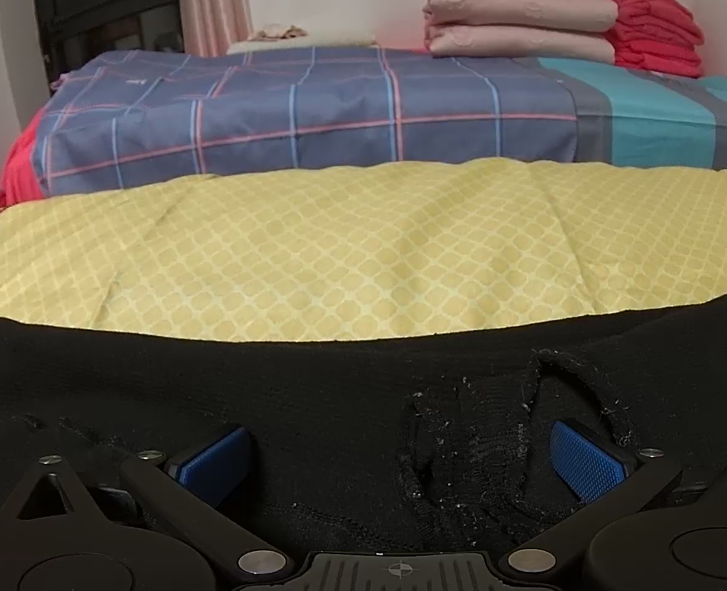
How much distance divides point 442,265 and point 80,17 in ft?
6.233

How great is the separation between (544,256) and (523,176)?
0.098 m

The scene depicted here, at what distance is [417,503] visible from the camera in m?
0.119

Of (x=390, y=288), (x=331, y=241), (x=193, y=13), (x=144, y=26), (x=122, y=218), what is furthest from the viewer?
(x=144, y=26)

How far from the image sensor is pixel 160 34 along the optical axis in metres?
1.370

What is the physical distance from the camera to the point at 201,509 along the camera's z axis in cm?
7.6

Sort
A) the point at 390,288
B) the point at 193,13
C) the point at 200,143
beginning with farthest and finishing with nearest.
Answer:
the point at 193,13 > the point at 200,143 > the point at 390,288

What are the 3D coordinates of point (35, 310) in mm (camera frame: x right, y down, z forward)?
(-188, 6, 213)

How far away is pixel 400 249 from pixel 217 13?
4.435 feet

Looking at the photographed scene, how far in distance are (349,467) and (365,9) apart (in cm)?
135.7

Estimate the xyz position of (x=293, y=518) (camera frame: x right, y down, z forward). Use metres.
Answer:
(-0.021, 0.064, 0.120)

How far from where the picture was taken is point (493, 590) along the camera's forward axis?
5.3cm

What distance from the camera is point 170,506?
7.6 centimetres

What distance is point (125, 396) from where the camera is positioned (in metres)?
0.153

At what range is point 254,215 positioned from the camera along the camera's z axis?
0.266 m

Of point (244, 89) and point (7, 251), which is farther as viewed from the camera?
point (244, 89)

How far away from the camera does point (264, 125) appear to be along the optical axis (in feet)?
2.305

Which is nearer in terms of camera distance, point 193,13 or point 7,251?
point 7,251

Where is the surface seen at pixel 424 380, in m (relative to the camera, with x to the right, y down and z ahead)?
(0.020, 0.028, 0.150)

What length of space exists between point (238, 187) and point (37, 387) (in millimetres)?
197

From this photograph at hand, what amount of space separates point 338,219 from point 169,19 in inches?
62.57

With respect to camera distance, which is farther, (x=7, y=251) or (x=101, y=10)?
(x=101, y=10)

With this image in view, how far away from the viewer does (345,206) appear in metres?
0.274
